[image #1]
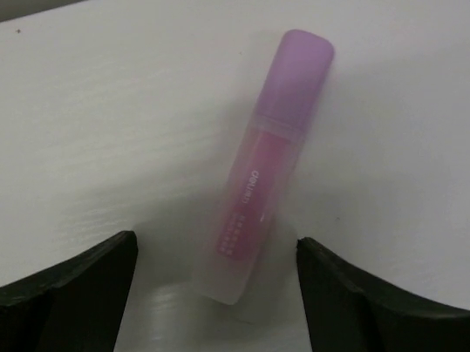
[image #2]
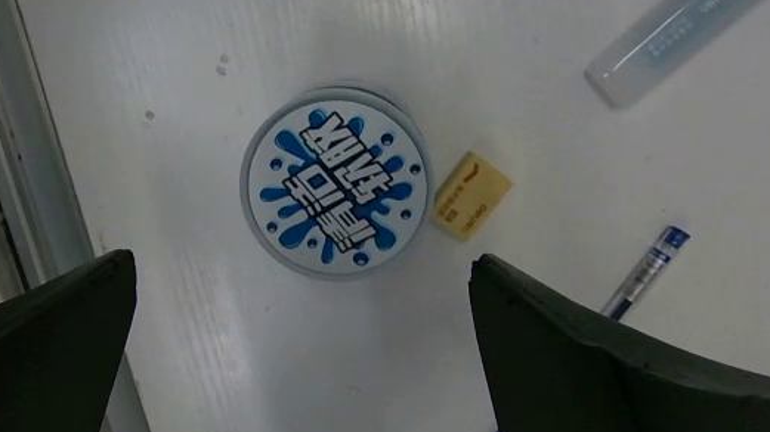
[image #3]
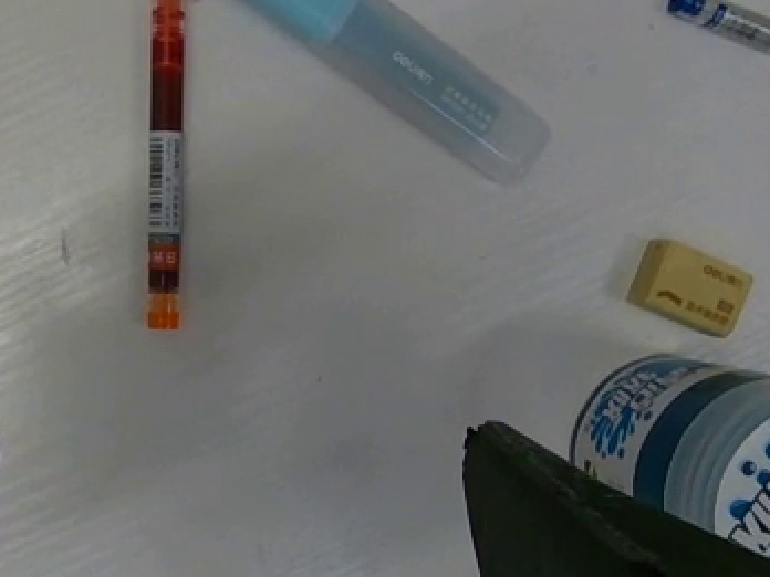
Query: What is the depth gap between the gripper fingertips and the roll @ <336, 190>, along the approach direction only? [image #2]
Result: Around 4.0 centimetres forward.
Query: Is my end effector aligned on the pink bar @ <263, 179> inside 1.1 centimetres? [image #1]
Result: no
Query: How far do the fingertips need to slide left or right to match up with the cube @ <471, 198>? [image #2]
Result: Looks like 6.8 centimetres right.
